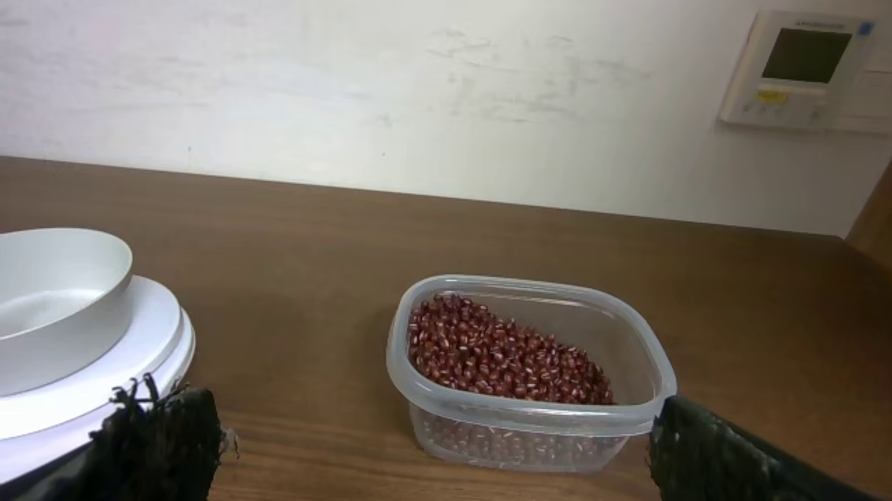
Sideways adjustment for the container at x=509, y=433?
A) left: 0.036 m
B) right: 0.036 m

B)

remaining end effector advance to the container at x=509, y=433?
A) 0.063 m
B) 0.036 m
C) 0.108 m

C)

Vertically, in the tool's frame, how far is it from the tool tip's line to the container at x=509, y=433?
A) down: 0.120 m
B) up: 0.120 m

A)

